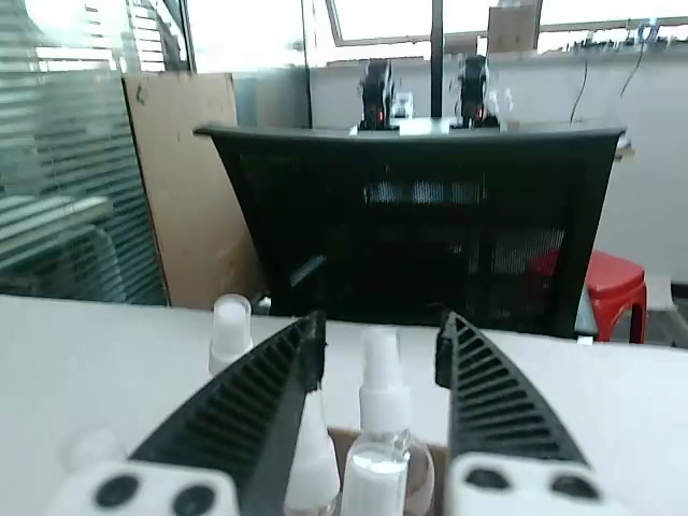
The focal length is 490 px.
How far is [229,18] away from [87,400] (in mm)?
1275

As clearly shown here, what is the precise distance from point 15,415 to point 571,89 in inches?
72.43

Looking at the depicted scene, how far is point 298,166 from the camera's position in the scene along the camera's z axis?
1.873 feet

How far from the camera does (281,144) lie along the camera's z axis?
1.822 feet

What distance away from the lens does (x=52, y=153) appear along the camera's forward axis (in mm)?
885

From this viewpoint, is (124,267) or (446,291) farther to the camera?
(124,267)

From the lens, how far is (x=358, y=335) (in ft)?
1.663

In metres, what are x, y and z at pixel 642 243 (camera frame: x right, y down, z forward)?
(1.099, -0.032, 1.769)

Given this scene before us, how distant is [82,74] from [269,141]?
0.594m

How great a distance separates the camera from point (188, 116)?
1.090 m

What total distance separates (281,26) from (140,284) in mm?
1082

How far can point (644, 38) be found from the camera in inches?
62.91

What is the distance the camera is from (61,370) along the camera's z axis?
1.580 feet

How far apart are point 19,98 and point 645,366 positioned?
0.977 metres

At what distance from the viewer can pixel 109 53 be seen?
98.9 cm

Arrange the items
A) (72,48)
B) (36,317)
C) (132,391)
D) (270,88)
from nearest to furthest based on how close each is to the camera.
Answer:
(132,391) → (36,317) → (72,48) → (270,88)

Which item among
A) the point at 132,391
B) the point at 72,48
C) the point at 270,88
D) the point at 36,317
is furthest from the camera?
the point at 270,88

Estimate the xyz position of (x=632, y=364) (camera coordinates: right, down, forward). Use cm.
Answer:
(26.4, 10.1, 43.9)

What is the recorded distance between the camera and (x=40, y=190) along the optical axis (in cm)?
87.0

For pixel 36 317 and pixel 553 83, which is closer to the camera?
pixel 36 317

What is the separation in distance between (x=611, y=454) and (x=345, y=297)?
372 mm

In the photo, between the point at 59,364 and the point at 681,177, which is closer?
the point at 59,364

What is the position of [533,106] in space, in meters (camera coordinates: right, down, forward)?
(0.705, -0.523, 1.765)
